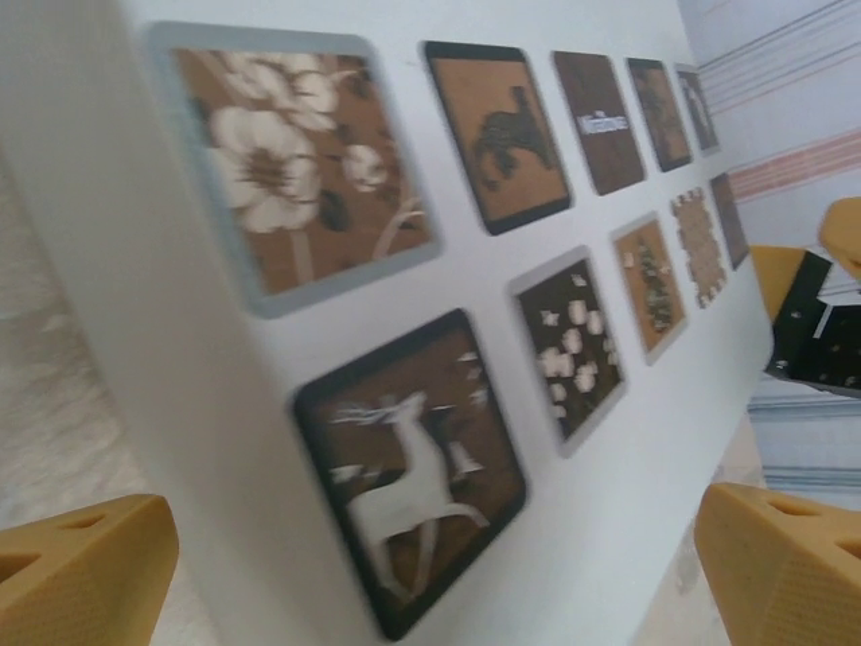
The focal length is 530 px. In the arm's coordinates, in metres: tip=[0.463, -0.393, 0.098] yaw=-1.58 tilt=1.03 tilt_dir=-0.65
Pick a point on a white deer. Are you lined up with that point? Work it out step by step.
White deer: at (410, 471)
Spot straight below the gripper: (429, 511)
Gap right in the image ≈ -0.014 m
Gap up in the image ≈ 0.006 m
Image right, in the arm's axes = (cos(yaw), sin(yaw)) = (cos(-1.58), sin(-1.58)) = (-0.009, -1.000)
Image up, in the arm's axes = (-sin(yaw), cos(yaw)) = (1.000, -0.009)
Move = gap right * image right + gap up * image up = -0.014 * (-0.009, -1.000) + 0.006 * (1.000, -0.009) = (0.006, 0.014) m
Target = tip + move = (0.463, -0.393) + (0.006, 0.014) = (0.469, -0.379) m
Distance to move = sqrt(0.006^2 + 0.014^2) = 0.015 m
Lined up (within 0.02 m)? 0.015 < 0.02, so yes
